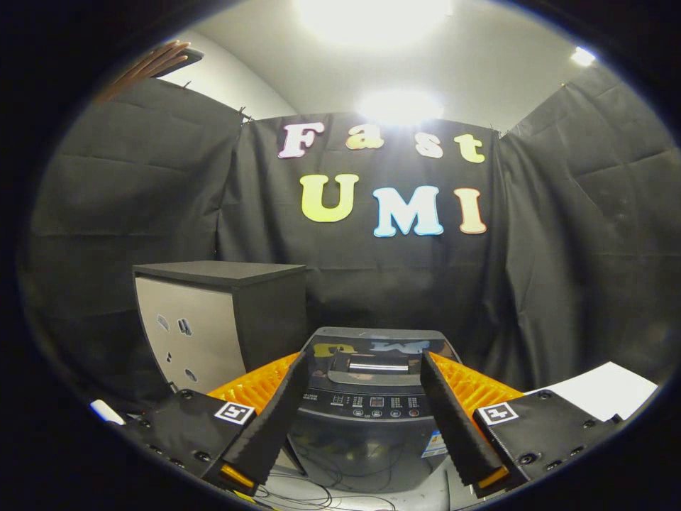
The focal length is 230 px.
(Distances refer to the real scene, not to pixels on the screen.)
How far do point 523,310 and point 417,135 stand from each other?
4.088ft

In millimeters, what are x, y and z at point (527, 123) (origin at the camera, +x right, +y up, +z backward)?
(1036, 929, -788)

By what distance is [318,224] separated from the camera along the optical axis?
121.2cm

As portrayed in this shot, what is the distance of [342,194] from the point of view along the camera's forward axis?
1.222 meters

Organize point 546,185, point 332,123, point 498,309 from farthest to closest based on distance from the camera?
point 332,123 > point 498,309 > point 546,185

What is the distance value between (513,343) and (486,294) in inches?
14.03

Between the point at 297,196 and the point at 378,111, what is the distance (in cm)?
91.1

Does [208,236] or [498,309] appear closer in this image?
[498,309]

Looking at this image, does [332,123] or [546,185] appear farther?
[332,123]

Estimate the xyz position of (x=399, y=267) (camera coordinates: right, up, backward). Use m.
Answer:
(0.284, -0.069, -1.107)

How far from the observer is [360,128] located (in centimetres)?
125.4

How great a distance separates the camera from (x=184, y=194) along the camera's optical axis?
3.282 feet

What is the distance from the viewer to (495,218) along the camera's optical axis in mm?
1048

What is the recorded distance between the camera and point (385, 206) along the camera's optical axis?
115.9 cm

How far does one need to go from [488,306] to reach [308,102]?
294.1cm

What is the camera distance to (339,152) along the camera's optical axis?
1257mm

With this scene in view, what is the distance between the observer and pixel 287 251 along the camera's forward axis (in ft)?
3.920

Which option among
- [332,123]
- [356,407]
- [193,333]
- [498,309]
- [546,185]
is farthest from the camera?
[332,123]

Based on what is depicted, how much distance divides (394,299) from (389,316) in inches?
3.91

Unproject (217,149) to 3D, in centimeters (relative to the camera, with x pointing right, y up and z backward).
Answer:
(-78.9, 75.3, -115.1)

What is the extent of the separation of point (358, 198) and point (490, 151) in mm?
943

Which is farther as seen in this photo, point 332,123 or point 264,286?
point 332,123

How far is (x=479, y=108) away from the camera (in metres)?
1.810
